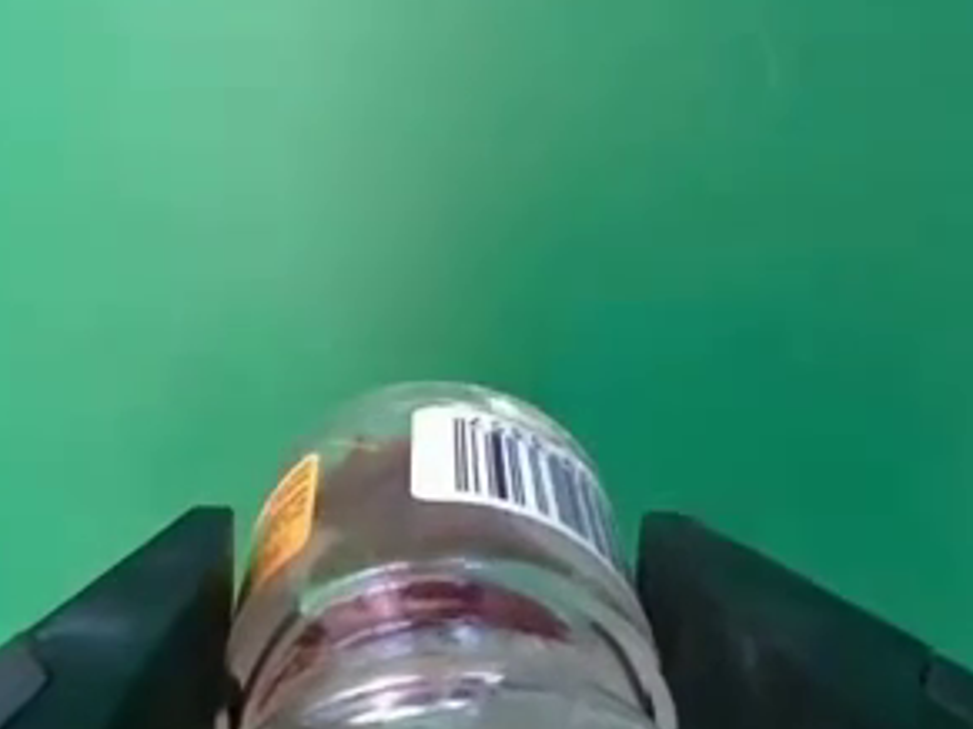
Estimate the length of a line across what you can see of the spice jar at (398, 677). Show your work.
Actual size ~ 3.3 cm
Edges: (235, 677), (660, 677)
Apparent size = 660 - 235 = 425 px
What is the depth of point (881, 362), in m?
0.143
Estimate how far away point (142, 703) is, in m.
0.071
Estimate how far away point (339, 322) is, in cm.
15.3
